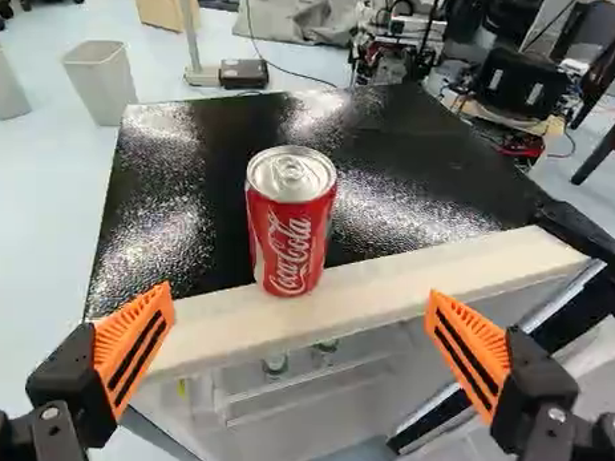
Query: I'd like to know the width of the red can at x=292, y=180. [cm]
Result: 5.2 cm.
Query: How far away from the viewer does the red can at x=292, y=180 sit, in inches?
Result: 7.4 in.
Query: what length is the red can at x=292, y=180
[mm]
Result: 113 mm.
